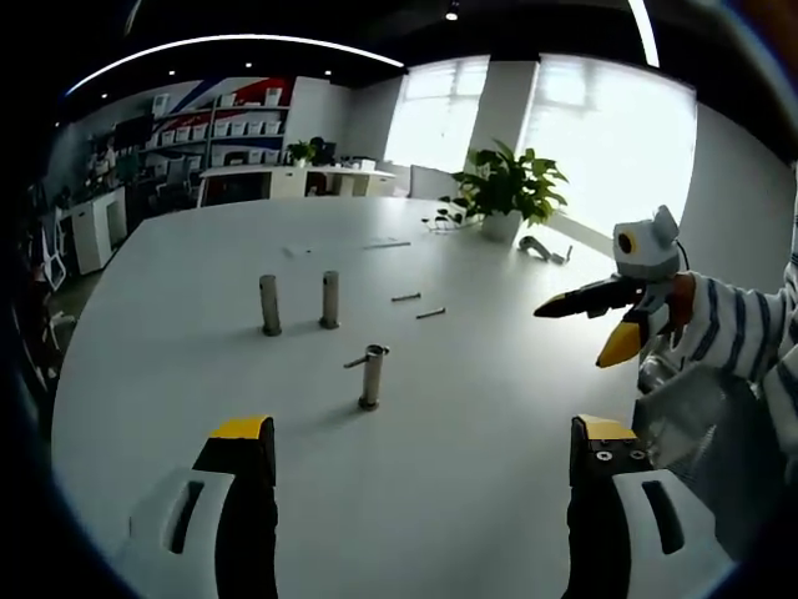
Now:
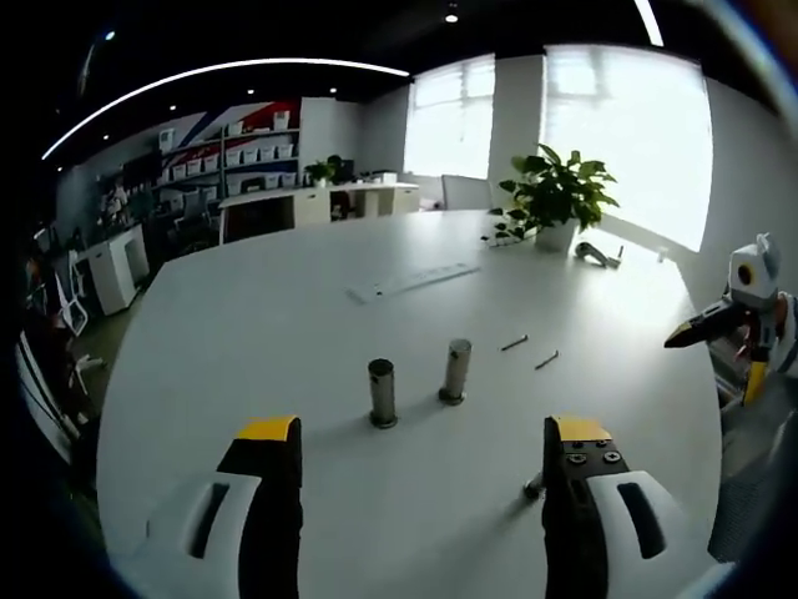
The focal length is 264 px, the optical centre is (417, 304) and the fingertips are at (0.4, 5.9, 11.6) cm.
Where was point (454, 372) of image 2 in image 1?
[329, 300]
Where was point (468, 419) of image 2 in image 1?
[337, 341]
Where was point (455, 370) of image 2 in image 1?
[329, 298]
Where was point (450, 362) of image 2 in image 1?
[325, 289]
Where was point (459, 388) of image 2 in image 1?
[333, 315]
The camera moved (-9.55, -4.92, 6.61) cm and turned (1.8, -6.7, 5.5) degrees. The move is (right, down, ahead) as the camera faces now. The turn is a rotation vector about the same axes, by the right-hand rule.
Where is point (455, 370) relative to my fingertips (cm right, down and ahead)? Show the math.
In image 1: (329, 298)
Lens distortion: small
Corrected for the turn = (329, 298) rotated by (-1.8, 6.7, -5.5) degrees = (362, 313)
Disparity in x = 362 − 455 = -93 px
Pixels from centre = 362 − 417 = -55 px
Depth = (focal length × move right − pixels from centre × move ahead) ÷ disparity = (264 × (-9.55) − (-55) × 6.61) ÷ (-93) = (-2521.2 − (-363.55)) ÷ (-93) = -2157.65 ÷ (-93) = 23.2 cm
Right of the camera ≈ 3.4 cm
Down from the camera ≈ 6.0 cm
Offset = (right, down, depth) − fingertips = (3.4, 6.0, 23.2) − (0.4, 5.9, 11.6) = (3.0, 0.1, 11.6) cm
Is that point where the fingertips would close? no
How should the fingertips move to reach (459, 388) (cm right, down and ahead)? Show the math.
In image 1: (333, 315)
Lens distortion: small
Corrected for the turn = (333, 315) rotated by (-1.8, 6.7, -5.5) degrees = (368, 329)
Disparity in x = 368 − 459 = -91 px
Pixels from centre = 368 − 417 = -49 px
Depth = (focal length × move right − pixels from centre × move ahead) ÷ disparity = (264 × (-9.55) − (-49) × 6.61) ÷ (-91) = (-2521.2 − (-323.89)) ÷ (-91) = -2197.31 ÷ (-91) = 24.1 cm
Right of the camera ≈ 4.0 cm
Down from the camera ≈ 8.1 cm
Offset = (right, down, depth) − fingertips = (4.0, 8.1, 24.1) − (0.4, 5.9, 11.6) = (3.6, 2.2, 12.5) cm
Is that point where the fingertips would close? no
